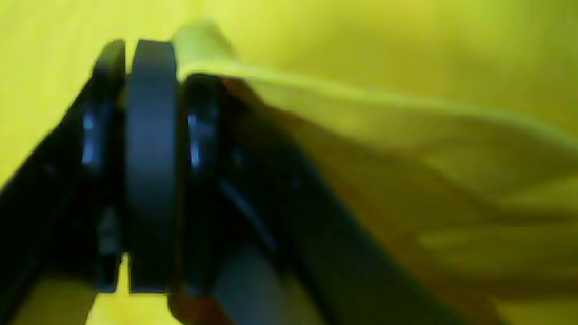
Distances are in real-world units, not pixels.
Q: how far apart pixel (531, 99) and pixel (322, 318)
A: Approximately 15.7 centimetres
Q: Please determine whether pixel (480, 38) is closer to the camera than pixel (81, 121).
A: No
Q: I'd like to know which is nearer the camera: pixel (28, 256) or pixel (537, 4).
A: Pixel (28, 256)
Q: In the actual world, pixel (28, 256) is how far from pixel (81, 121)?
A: Approximately 2.8 centimetres
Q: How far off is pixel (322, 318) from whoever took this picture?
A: Approximately 6.5 centimetres
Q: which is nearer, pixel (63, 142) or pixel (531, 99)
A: Pixel (63, 142)
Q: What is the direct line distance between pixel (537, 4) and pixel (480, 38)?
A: Approximately 1.9 centimetres
